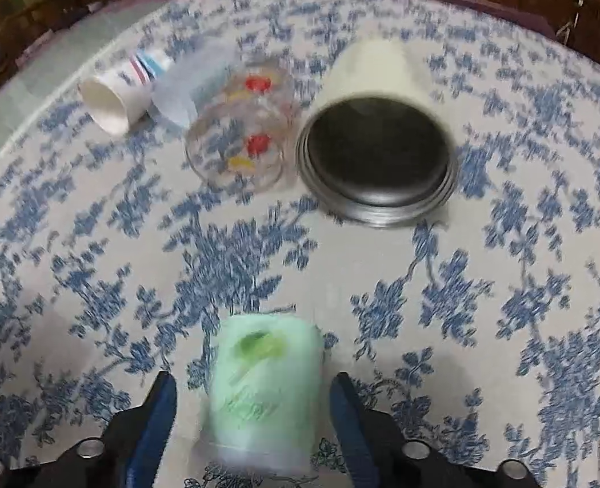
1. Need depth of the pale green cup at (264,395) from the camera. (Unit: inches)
4.7 in
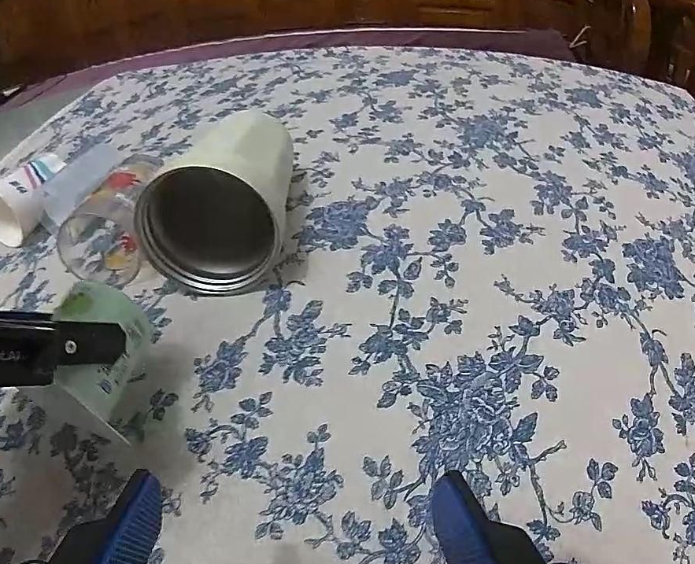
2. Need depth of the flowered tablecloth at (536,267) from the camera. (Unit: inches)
11.8 in
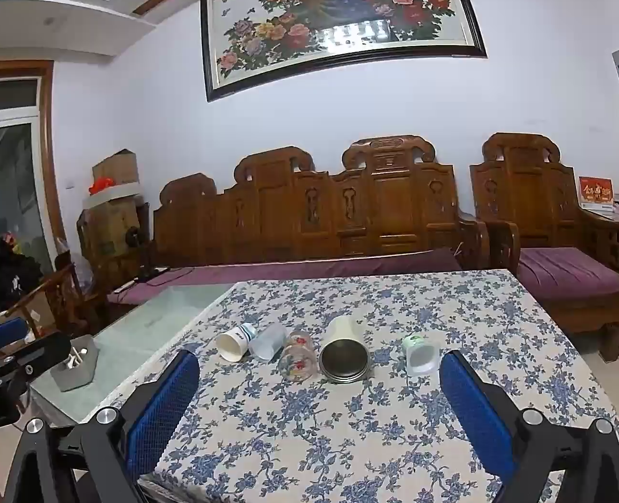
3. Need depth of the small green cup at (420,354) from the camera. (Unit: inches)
18.7 in
